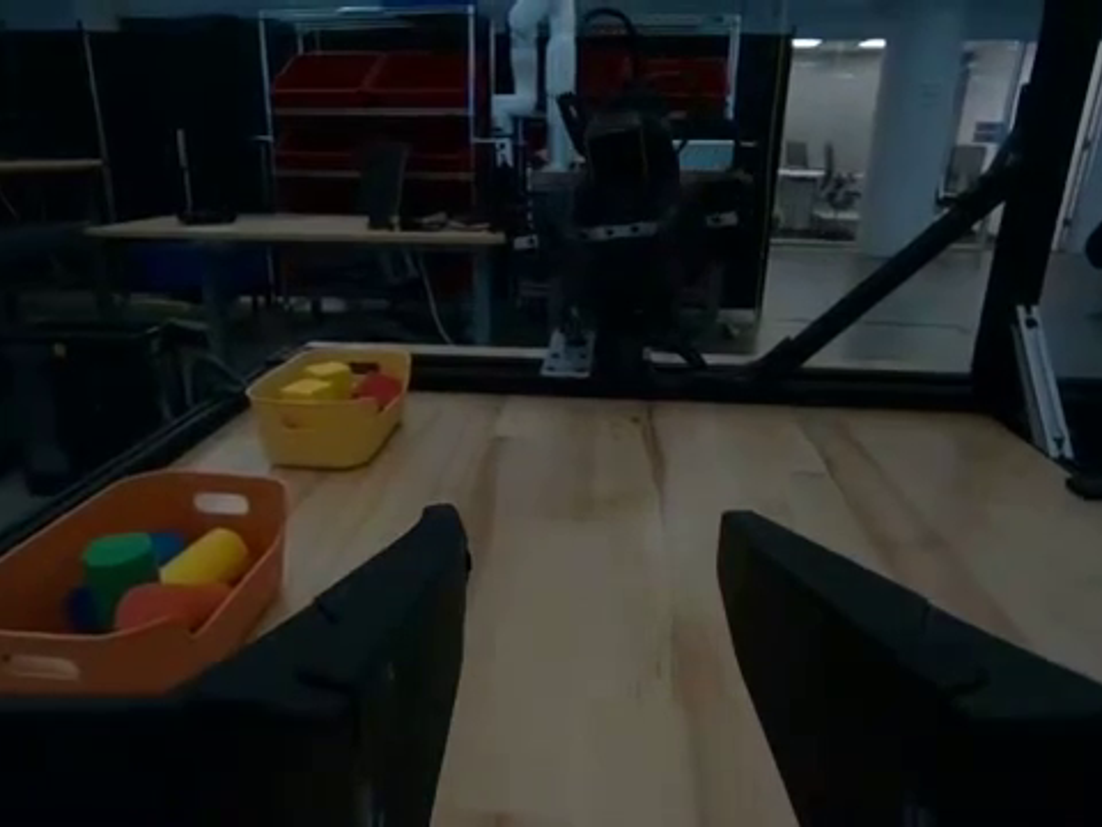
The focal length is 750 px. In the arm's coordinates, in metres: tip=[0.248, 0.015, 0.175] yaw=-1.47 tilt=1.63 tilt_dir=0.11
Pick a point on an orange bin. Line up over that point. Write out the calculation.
Orange bin: pixel (35, 658)
Going straight down, the gripper lands: below the picture
Offset right in the picture ≈ -0.211 m
Offset up in the picture ≈ 0.153 m
Picture right, in the arm's axes = (cos(yaw), sin(yaw)) = (cos(-1.47), sin(-1.47)) = (0.101, -0.995)
Picture up, in the arm's axes = (-sin(yaw), cos(yaw)) = (0.995, 0.101)
Move = offset right × picture right + offset up × picture up = -0.211 × (0.101, -0.995) + 0.153 × (0.995, 0.101) = (0.131, 0.225) m
Goal = tip + move = (0.248, 0.015) + (0.131, 0.225) = (0.379, 0.240) m
Length of the move = √(0.131² + 0.225²) = 0.260 m
Already lined up (within 0.02 m)? 0.260 ≥ 0.02, so no
